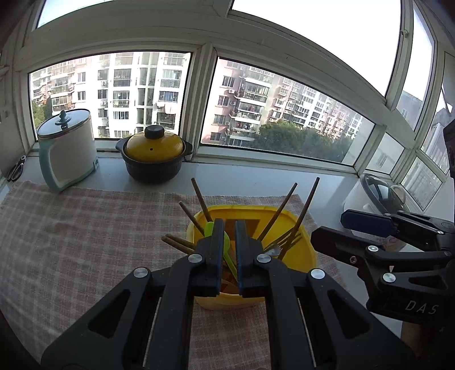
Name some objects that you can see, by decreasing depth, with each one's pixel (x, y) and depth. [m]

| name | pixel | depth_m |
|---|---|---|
| black pot yellow lid | [155, 144] | 0.364 |
| metal fork | [280, 242] | 0.229 |
| metal fork | [274, 249] | 0.228 |
| yellow plastic basin | [301, 257] | 0.193 |

